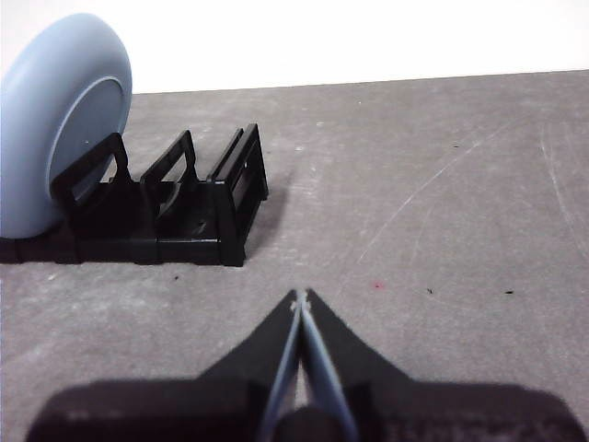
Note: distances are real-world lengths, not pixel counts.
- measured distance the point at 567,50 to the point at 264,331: 801 millimetres
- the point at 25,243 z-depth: 361 millimetres
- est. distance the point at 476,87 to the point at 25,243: 644 millimetres
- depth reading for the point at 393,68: 736 millimetres
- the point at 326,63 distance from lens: 747 millimetres
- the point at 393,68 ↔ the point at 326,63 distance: 119 millimetres
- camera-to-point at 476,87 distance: 665 millimetres
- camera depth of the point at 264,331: 98 millimetres
